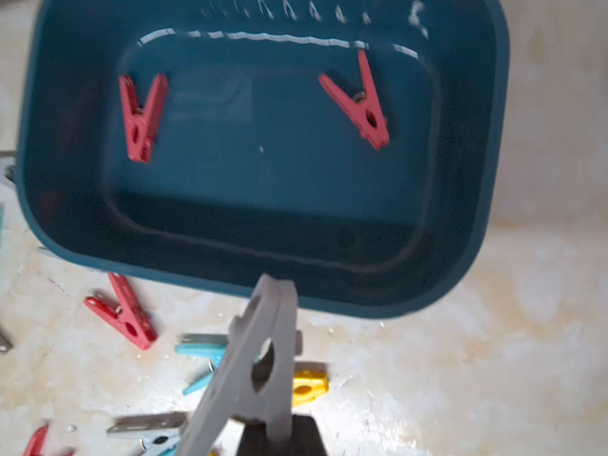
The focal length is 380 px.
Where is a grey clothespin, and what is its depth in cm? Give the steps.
Pixel: (247, 392)
Endpoints: (209, 385), (290, 419)
Size in pixels = sqrt((290 - 209)**2 + (419 - 385)**2) = 88 px
Real size ~ 2.1 cm
Depth = focal length * real size / size in pixels = 380 * 2.1 / 88 = 9.1 cm
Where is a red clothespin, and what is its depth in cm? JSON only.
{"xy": [360, 108], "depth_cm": 23.2}
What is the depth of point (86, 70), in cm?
24.4
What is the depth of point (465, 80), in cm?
20.4
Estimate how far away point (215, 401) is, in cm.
8.8
